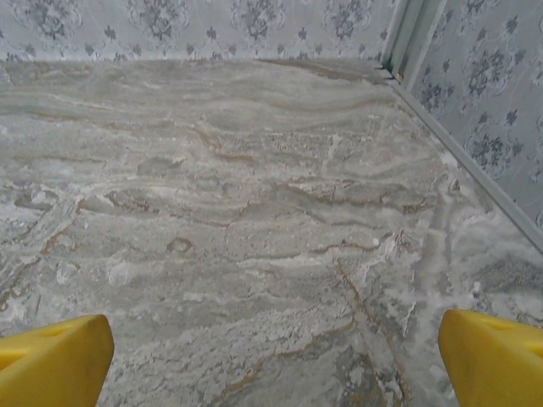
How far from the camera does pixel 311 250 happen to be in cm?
20.7

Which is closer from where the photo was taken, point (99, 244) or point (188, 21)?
point (99, 244)

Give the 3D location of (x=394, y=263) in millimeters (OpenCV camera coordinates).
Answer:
(76, 37, 205)

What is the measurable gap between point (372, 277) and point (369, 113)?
0.629 ft

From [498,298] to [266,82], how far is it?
284 millimetres

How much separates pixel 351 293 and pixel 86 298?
144 millimetres

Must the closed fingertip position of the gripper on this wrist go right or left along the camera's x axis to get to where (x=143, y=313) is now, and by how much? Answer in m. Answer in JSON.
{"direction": "left", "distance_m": 0.068}

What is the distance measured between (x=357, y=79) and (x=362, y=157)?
0.15m

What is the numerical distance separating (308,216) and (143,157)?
135 millimetres

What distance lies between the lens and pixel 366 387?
15.4 centimetres

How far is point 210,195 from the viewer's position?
233mm

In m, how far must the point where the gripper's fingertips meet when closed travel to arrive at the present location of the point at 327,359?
0.08

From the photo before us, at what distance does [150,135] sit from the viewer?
27.6 centimetres

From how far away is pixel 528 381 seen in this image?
0.06 meters

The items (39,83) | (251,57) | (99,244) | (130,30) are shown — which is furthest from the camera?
(251,57)

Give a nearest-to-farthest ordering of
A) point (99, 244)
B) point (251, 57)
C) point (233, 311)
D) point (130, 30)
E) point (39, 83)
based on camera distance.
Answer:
point (233, 311) < point (99, 244) < point (39, 83) < point (130, 30) < point (251, 57)

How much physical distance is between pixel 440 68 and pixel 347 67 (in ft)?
0.39

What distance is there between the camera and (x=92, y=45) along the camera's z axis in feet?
1.27

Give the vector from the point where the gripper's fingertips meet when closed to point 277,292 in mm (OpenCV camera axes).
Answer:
(2, 14, 92)

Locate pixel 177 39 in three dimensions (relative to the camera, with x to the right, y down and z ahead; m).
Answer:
(-0.116, -0.201, 0.401)

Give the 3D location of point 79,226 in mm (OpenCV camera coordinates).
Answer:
(-121, 14, 205)

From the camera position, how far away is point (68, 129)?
273mm

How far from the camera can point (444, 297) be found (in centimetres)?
19.1

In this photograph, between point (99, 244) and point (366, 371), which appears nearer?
point (366, 371)

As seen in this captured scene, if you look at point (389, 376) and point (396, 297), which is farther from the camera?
point (396, 297)

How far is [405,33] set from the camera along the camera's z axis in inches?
17.09

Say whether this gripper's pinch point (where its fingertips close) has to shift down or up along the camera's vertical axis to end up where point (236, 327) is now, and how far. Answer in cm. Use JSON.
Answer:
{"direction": "down", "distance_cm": 2.8}
